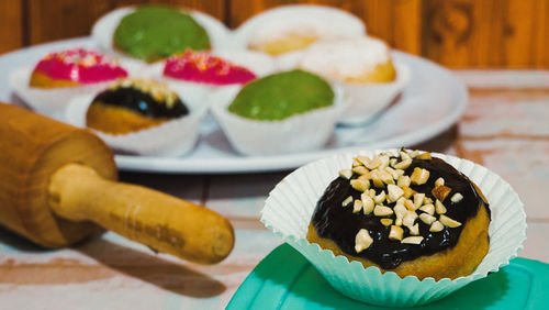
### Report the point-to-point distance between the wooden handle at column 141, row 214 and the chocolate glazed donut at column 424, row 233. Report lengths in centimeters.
14.0 cm

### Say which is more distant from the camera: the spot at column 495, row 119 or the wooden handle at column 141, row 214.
the spot at column 495, row 119

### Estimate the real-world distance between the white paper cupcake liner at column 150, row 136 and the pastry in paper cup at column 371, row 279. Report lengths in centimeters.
22.1 cm

